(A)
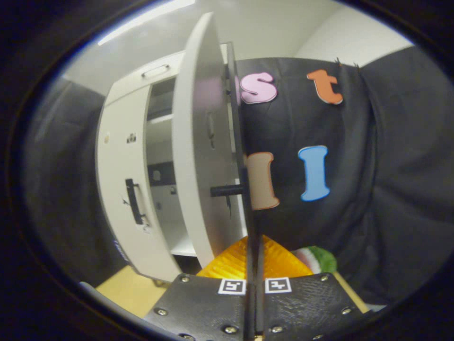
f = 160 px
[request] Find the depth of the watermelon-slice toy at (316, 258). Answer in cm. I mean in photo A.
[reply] Approximately 48.5 cm.
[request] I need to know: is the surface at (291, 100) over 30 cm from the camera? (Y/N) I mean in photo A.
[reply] Y.
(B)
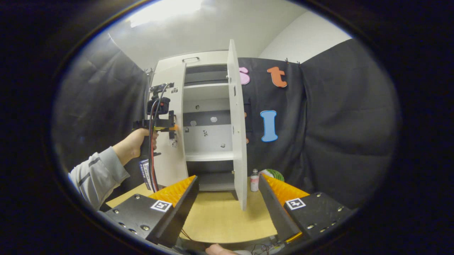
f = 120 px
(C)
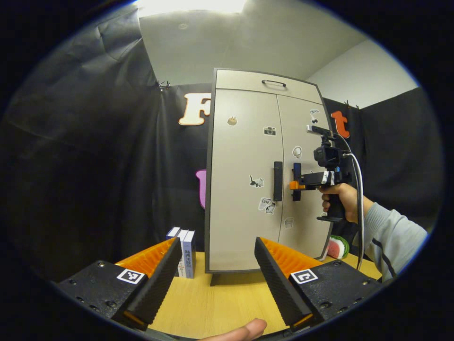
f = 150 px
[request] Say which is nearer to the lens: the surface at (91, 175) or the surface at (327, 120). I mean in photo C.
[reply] The surface at (91, 175).
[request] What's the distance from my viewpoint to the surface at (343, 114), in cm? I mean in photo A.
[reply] Approximately 58.1 cm.
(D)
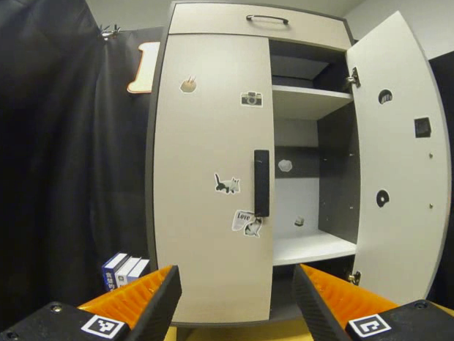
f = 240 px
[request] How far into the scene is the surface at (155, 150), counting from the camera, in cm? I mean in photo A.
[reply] Approximately 71.2 cm.
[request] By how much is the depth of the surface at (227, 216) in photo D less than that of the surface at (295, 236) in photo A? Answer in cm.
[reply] 26.6 cm.
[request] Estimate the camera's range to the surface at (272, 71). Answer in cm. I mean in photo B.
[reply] Approximately 94.6 cm.
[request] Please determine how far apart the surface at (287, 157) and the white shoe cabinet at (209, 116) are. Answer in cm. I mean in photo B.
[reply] Approximately 86.0 cm.
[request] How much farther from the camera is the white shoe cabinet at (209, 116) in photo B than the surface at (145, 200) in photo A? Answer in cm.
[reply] 49.7 cm.
